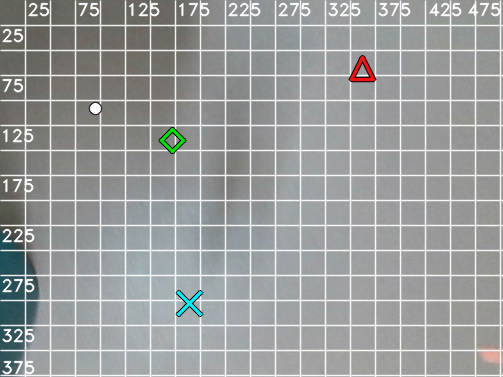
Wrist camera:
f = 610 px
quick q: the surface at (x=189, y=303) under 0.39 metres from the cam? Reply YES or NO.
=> YES
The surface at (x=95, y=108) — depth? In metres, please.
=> 0.242
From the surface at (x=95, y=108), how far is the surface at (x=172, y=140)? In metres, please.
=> 0.034
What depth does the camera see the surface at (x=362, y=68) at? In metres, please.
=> 0.258
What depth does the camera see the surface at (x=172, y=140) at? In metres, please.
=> 0.250
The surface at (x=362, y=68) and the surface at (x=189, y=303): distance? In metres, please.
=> 0.121
